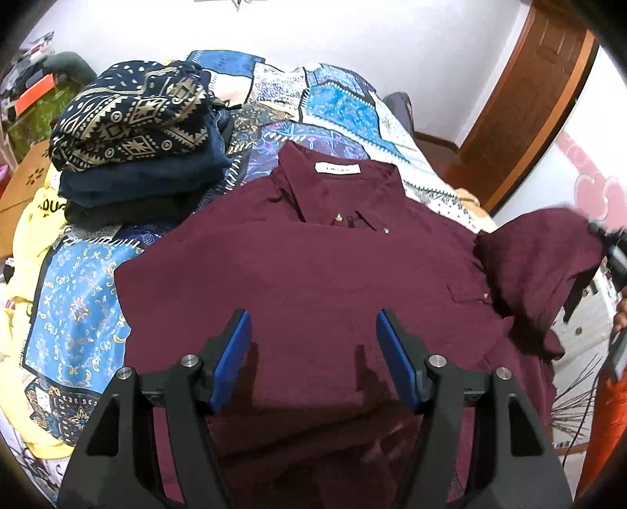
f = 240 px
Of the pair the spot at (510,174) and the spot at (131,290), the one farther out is the spot at (510,174).
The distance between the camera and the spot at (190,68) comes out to 229 mm.
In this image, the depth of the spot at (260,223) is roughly 227 mm.
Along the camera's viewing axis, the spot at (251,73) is 513 mm out.
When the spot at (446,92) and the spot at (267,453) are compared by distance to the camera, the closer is the spot at (267,453).
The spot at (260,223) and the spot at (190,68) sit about 263 mm from each other.
